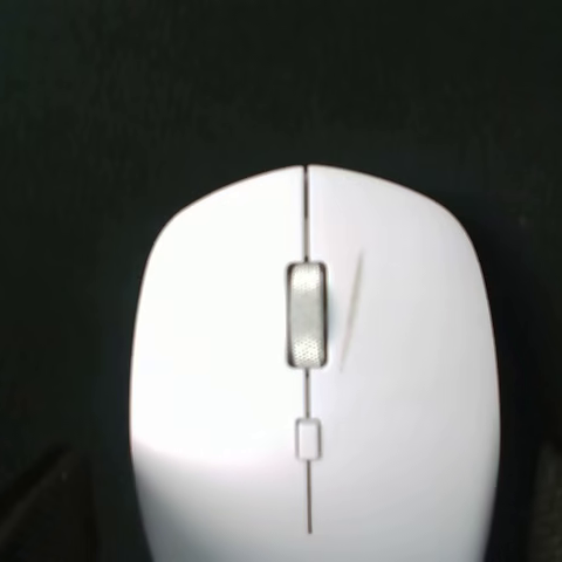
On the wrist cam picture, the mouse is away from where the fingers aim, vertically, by 23 millimetres up.
